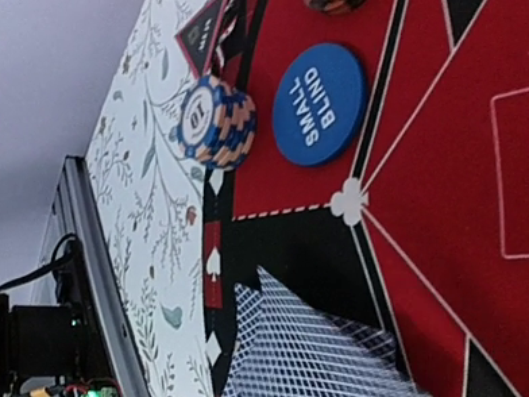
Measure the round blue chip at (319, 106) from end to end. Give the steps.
Physical span ≈ 4.8 cm
Edges: (305, 165), (335, 44)
Span in pixels = √((335 − 305)² + (165 − 44)²) = 125 px
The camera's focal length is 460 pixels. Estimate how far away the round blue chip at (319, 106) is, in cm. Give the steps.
Depth = focal length × physical span / span in pixels = 460 × 4.8 / 125 = 17.7 cm
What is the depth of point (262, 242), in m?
0.194
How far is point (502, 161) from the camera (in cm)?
11.2
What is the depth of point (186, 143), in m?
0.213
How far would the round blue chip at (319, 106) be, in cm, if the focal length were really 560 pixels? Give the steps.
Depth = focal length × physical span / span in pixels = 560 × 4.8 / 125 = 21.5 cm
